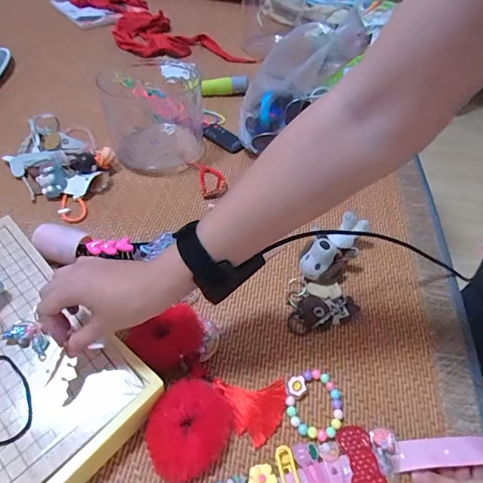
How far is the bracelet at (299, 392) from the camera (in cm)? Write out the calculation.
Edge pixels: (314, 369), (314, 441)
Real span ≈ 7.3 cm
Span in pixels = 441 − 369 = 72 px
Focal length ≈ 400 px
Distance from the camera = focal length × real span / span in pixels = 400 × 7.3 / 72 = 40.6 cm
